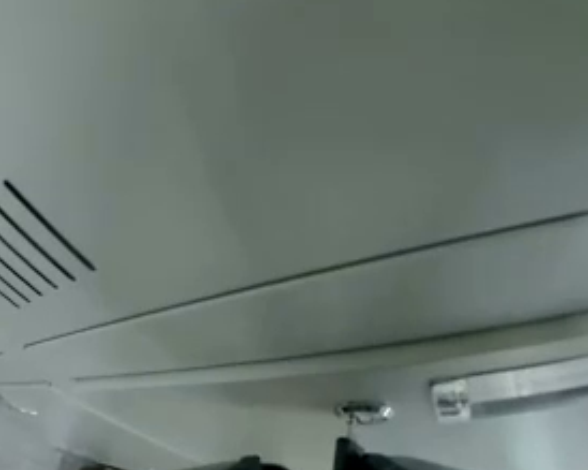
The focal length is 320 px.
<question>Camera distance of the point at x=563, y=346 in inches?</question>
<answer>2.6 inches</answer>
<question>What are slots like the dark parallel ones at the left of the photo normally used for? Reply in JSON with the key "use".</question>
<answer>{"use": "ventilation"}</answer>
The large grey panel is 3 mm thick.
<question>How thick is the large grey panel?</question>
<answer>3 mm</answer>
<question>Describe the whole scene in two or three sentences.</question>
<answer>The view is mostly filled by a smooth, pale grey surface crossed by long dark seams, with a group of dark parallel slots at the left. Near the bottom are a small shiny metal fitting and a silvery bar, and dark gripper tips poke in at the lower edge.</answer>
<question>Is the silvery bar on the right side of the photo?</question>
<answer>Yes, it is.</answer>
